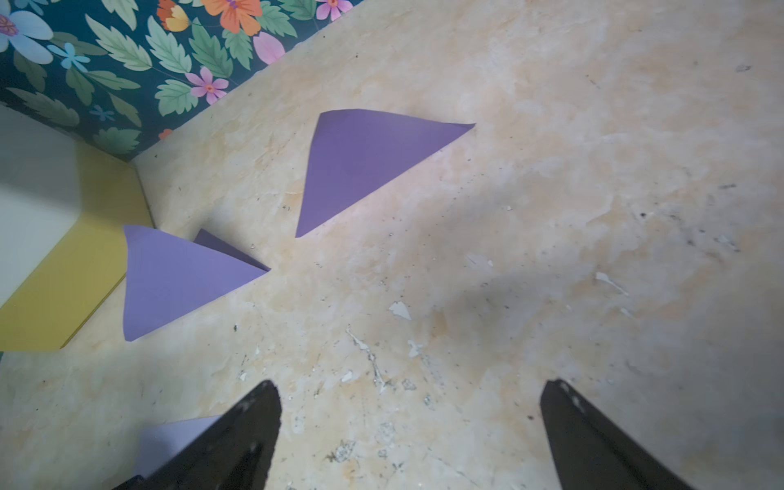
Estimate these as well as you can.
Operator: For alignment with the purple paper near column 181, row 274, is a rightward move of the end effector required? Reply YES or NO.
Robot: NO
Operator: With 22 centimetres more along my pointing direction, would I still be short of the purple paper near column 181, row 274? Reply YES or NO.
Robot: NO
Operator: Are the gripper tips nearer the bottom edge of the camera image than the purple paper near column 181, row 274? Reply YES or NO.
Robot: YES
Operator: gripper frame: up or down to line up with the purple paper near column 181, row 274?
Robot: down
